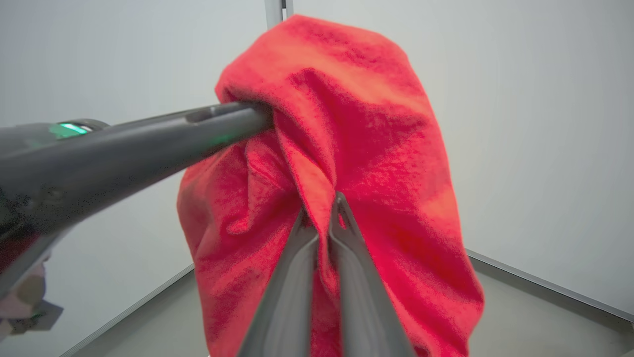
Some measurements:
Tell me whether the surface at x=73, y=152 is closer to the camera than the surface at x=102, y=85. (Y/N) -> Y
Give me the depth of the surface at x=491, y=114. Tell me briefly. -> It's about 476 millimetres away.
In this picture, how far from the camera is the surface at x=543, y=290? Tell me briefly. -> I'd say 611 millimetres.
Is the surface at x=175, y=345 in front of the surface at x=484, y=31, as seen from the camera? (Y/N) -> N
